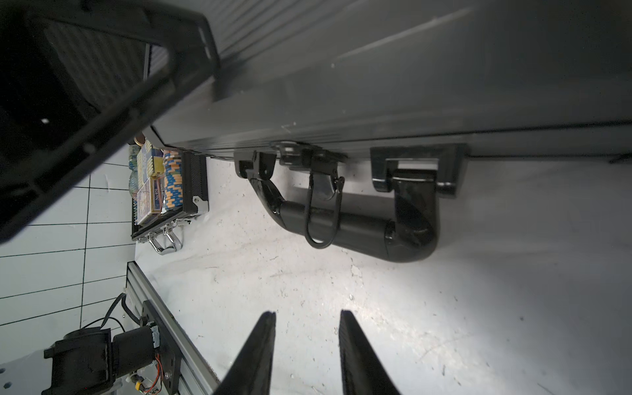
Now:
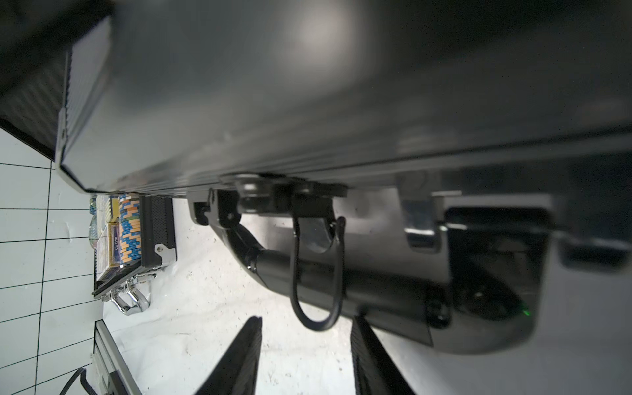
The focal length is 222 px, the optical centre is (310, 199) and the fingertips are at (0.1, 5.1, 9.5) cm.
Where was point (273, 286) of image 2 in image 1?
[290, 225]
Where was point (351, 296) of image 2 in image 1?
[342, 228]
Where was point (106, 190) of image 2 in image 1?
[178, 146]
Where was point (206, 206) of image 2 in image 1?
[248, 164]
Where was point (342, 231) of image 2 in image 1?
[341, 186]
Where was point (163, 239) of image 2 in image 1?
[198, 192]
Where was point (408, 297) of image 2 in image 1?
[375, 226]
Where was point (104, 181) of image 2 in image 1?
[182, 140]
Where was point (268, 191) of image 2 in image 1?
[299, 152]
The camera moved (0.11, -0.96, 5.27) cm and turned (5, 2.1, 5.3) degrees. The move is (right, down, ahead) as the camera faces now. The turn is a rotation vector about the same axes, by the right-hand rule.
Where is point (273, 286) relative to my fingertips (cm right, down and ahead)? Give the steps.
Same point in image 1: (290, 225)
Lens distortion: small
Without the rotation = (290, 225) rotated by (-5, -2.1, -5.3) degrees = (285, 247)
Shift in y = 247 - 286 = -39 px
Pixels from centre = 247 - 199 = 48 px
Depth = (focal length * move down - pixels from centre * move ahead) / shift = (222 * (-0.96) - 48 * 5.27) / (-39) = (-213.12 - 252.96) / (-39) = -466.08 / (-39) = 12.0 cm
Right of the camera ≈ -2.0 cm
Down from the camera ≈ 4.4 cm
From the fingertips = (right, down, depth) - fingertips = (-2.0, 4.4, 12.0) - (0.1, 5.1, 9.5) = (-2.1, -0.7, 2.5) cm
Between the fingers? no
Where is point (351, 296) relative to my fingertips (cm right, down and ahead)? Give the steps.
Same point in image 1: (342, 228)
Lens distortion: small
Without the rotation = (342, 228) rotated by (-5, -2.1, -5.3) degrees = (338, 245)
Shift in y = 245 - 296 = -51 px
Pixels from centre = 245 - 199 = 46 px
Depth = (focal length * move down - pixels from centre * move ahead) / shift = (222 * (-0.96) - 46 * 5.27) / (-51) = (-213.12 - 242.42) / (-51) = -455.54 / (-51) = 8.9 cm
Right of the camera ≈ 1.6 cm
Down from the camera ≈ 3.6 cm
From the fingertips = (right, down, depth) - fingertips = (1.6, 3.6, 8.9) - (0.1, 5.1, 9.5) = (1.5, -1.5, -0.6) cm
Between the fingers? maybe
